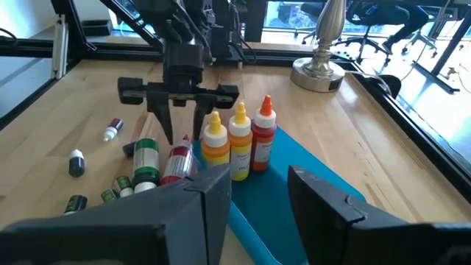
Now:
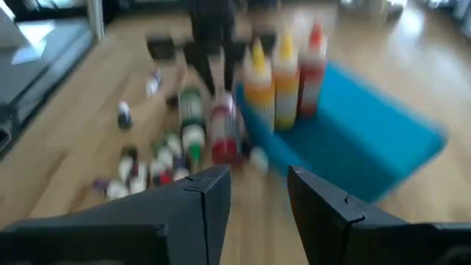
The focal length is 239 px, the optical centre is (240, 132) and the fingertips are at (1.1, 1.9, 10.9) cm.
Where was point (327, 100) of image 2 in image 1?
[275, 158]
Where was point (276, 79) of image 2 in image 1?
[231, 140]
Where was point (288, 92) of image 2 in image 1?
[242, 150]
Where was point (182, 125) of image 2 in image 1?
[136, 176]
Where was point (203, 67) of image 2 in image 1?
[164, 118]
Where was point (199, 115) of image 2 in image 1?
[153, 168]
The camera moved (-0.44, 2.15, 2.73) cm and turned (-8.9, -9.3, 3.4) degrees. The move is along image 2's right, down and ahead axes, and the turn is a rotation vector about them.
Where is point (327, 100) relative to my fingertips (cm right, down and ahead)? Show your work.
Same point in image 1: (275, 158)
Lens distortion: small
With the camera's turn undone = (275, 158) rotated by (8.9, 9.3, -3.4) degrees = (316, 118)
Shift in y = 118 - 100 = 18 px
Pixels from centre = 118 - 132 = -14 px
Depth = (focal length × move down - pixels from centre × move ahead) / shift = (239 × 2.15 - (-14) × 2.73) / 18 = (513.85 - (-38.22)) / 18 = 552.07 / 18 = 30.7 cm
Right of the camera = (x - centre x) × depth / focal length = (327 - 240) × 30.7 / 239 = 11.2 cm
Down from the camera = (y - centre y) × depth / focal length = (100 - 132) × 30.7 / 239 = -4.1 cm
From the fingertips = (right, down, depth) - fingertips = (11.2, -4.1, 30.7) - (1.1, 1.9, 10.9) = (10.1, -6.0, 19.8) cm
Between the fingers? no
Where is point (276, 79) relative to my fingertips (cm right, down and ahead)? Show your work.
Same point in image 1: (231, 140)
Lens distortion: small
With the camera's turn undone = (231, 140) rotated by (8.9, 9.3, -3.4) degrees = (269, 102)
Shift in y = 102 - 79 = 23 px
Pixels from centre = 102 - 132 = -30 px
Depth = (focal length × move down - pixels from centre × move ahead) / shift = (239 × 2.15 - (-30) × 2.73) / 23 = (513.85 - (-81.9)) / 23 = 595.75 / 23 = 25.9 cm
Right of the camera = (x - centre x) × depth / focal length = (276 - 240) × 25.9 / 239 = 3.9 cm
Down from the camera = (y - centre y) × depth / focal length = (79 - 132) × 25.9 / 239 = -5.7 cm
From the fingertips = (right, down, depth) - fingertips = (3.9, -5.7, 25.9) - (1.1, 1.9, 10.9) = (2.8, -7.6, 15.0) cm
Between the fingers? no
